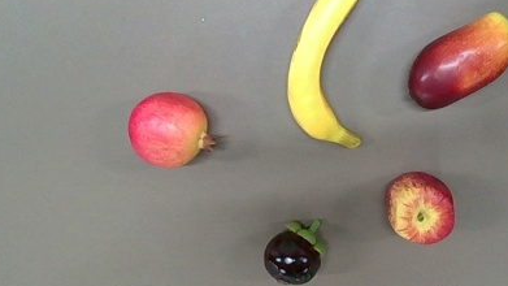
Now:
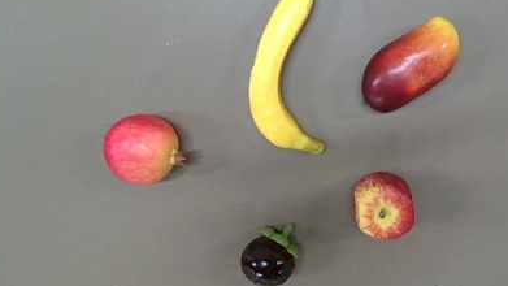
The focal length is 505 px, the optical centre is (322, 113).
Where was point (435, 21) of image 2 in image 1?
[493, 16]
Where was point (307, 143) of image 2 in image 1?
[344, 136]
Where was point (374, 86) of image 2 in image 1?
[423, 81]
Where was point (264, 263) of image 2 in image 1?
[289, 259]
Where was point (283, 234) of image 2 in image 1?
[310, 230]
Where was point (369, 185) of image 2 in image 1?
[409, 185]
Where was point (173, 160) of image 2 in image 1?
[202, 143]
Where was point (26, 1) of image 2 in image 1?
out of view
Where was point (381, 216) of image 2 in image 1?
[419, 219]
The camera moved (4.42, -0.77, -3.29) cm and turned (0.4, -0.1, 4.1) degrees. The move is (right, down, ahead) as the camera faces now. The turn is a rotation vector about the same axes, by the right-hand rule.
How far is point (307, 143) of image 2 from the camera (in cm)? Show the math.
Match in image 1: (344, 136)
Lens distortion: small
Corrected for the turn = (344, 136) rotated by (-0.4, 0.1, -4.1) degrees = (347, 138)
Shift in x = 347 - 307 = 40 px
Pixels from centre = 347 - 322 = 25 px
Depth = (focal length × move right - pixels from centre × move ahead) / shift = (505 × 4.42 - 25 × (-3.29)) / 40 = (2232.1 - (-82.25)) / 40 = 2314.35 / 40 = 57.9 cm
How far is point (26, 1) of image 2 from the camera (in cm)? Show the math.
Match in image 1: out of view, so can't triangulate
Depth by eye ≈ 56.9 cm
